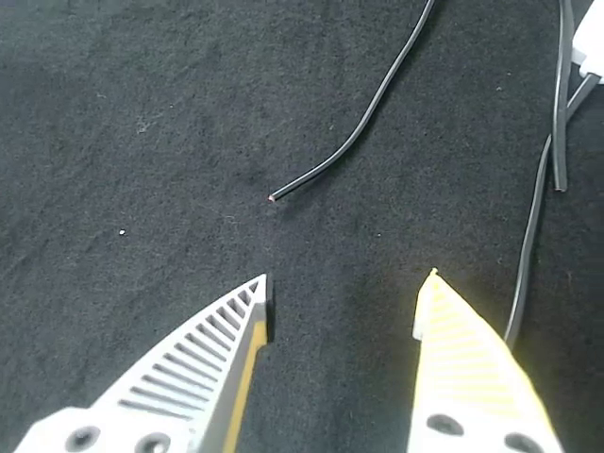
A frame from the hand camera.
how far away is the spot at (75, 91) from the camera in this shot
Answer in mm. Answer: 218 millimetres
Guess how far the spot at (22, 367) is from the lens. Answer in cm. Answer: 17.9 centimetres
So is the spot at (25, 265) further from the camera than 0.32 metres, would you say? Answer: No
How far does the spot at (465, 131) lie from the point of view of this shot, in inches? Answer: 7.1 inches
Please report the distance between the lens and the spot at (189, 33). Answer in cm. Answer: 21.8 centimetres
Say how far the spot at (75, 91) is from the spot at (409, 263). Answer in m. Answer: 0.183 metres
